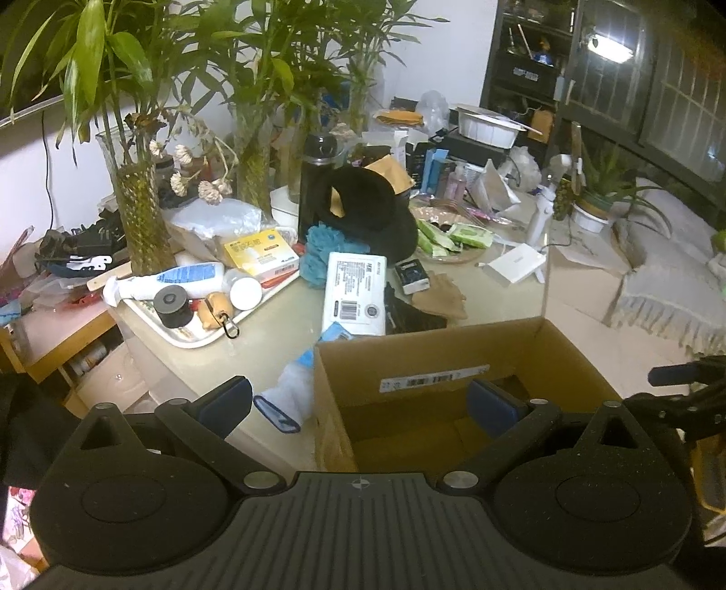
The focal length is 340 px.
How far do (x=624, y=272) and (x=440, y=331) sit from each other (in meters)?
1.441

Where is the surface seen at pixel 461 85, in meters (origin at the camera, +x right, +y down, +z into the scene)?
(0.470, -0.998, 1.280)

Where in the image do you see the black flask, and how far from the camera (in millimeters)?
(317,181), 574 millimeters

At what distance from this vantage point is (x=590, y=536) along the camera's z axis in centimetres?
3.5

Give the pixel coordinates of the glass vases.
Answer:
(140, 213)

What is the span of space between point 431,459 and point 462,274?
421 mm

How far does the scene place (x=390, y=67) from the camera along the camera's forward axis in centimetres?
137.6

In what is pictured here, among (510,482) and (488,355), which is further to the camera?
(488,355)

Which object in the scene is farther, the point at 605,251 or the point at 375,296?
the point at 605,251

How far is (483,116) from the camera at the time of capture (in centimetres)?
88.3

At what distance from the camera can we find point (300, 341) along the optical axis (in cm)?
48.3

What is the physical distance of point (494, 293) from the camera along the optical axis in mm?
638

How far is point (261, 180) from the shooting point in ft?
2.060

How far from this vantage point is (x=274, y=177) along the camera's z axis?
95.2cm

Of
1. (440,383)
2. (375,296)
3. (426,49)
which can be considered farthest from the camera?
(426,49)

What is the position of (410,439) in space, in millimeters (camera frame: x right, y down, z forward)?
(60, 161, 368)

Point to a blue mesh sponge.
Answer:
[317, 253]

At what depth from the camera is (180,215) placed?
557mm

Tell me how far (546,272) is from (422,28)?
1293 mm

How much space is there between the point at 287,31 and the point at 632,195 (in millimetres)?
1901
